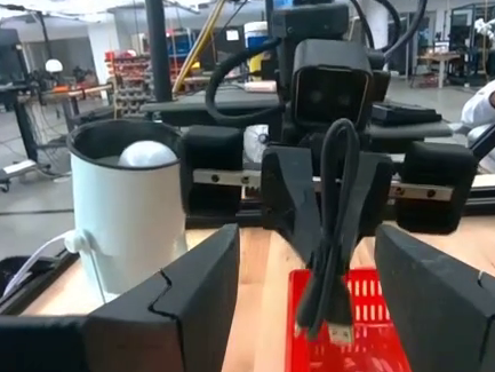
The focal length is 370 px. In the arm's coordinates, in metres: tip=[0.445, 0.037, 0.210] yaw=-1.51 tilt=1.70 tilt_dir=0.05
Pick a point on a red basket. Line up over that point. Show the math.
Red basket: at (372, 357)
Spot straight below the gripper: below the image
Offset right in the image ≈ 0.058 m
Offset up in the image ≈ 0.166 m
Image right, in the arm's axes = (cos(yaw), sin(yaw)) = (cos(-1.51), sin(-1.51)) = (0.061, -0.998)
Image up, in the arm's axes = (-sin(yaw), cos(yaw)) = (0.998, 0.061)
Move = offset right × image right + offset up × image up = 0.058 × (0.061, -0.998) + 0.166 × (0.998, 0.061) = (0.169, -0.048) m
New position = tip + move = (0.445, 0.037) + (0.169, -0.048) = (0.614, -0.011) m
Distance to move = √(0.169² + (-0.048)²) = 0.176 m
Lined up before the move (within 0.02 m)? 0.176 ≥ 0.02, so no
